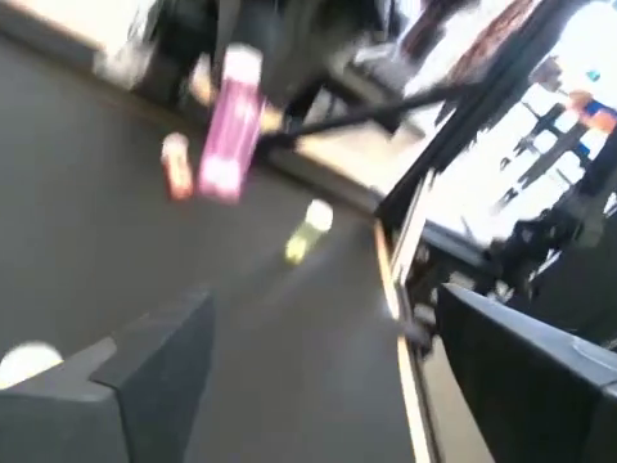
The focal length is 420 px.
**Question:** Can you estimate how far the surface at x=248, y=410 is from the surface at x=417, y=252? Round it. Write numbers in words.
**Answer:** eighteen inches

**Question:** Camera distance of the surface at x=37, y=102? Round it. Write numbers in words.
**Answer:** sixteen inches

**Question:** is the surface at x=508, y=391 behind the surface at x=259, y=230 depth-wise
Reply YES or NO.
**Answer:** NO

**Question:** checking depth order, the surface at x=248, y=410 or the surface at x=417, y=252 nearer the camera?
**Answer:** the surface at x=248, y=410

